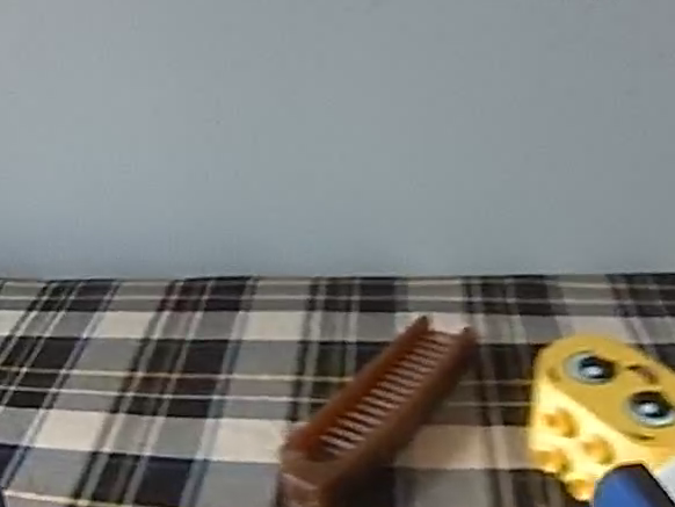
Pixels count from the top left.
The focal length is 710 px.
> Would pushing the yellow face toy toward the brown comb send it rightward in this image?
no
> If I push the yellow face toy from its left side, will it move away from the centre or toward the centre of the photo?
away from the centre
